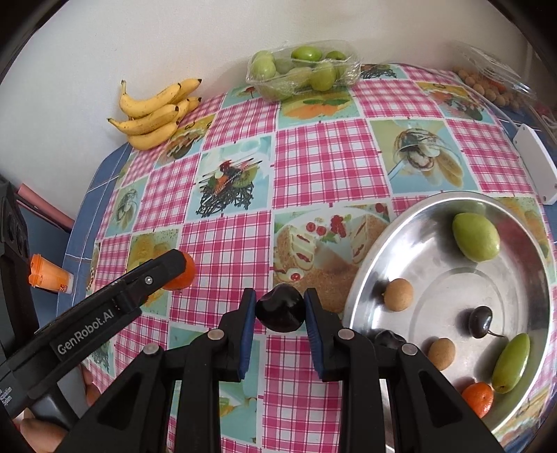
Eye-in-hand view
Query: Distance from camera: which is greater, the surface at column 317, row 289 or the surface at column 188, row 209?
Result: The surface at column 188, row 209, by depth.
Query: From where the camera stands, is the surface at column 340, row 143 or the surface at column 278, row 394 closer?
Result: the surface at column 278, row 394
Query: How far off is the surface at column 274, row 61 from whoever took this picture in cm?
Result: It's 25.9 centimetres away.
